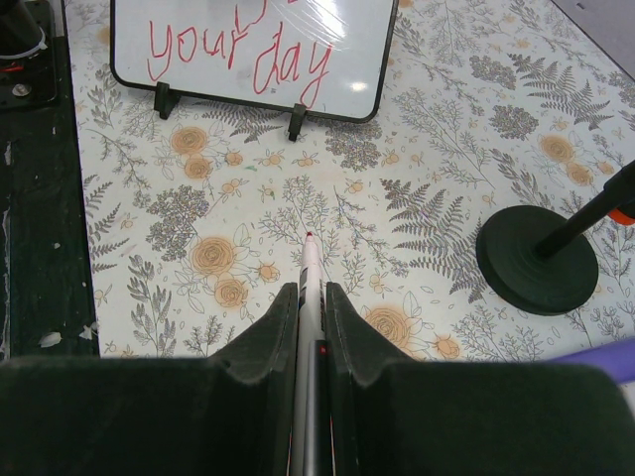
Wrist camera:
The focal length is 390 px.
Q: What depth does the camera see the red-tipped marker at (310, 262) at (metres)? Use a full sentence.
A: The depth of the red-tipped marker at (310, 262) is 0.168 meters.
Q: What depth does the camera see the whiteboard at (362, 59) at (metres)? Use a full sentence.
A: The depth of the whiteboard at (362, 59) is 0.414 meters.
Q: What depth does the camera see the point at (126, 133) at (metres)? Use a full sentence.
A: The depth of the point at (126, 133) is 0.427 meters.
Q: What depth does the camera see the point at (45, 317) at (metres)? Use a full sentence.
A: The depth of the point at (45, 317) is 0.331 meters.
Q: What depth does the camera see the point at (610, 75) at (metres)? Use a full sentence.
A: The depth of the point at (610, 75) is 0.526 meters.
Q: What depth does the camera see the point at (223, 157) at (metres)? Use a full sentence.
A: The depth of the point at (223, 157) is 0.420 meters.
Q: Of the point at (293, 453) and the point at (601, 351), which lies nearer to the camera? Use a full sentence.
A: Of the point at (293, 453) and the point at (601, 351), the camera is closer to the point at (293, 453).
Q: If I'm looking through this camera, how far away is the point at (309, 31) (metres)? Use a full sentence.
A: The depth at the point at (309, 31) is 0.411 meters.
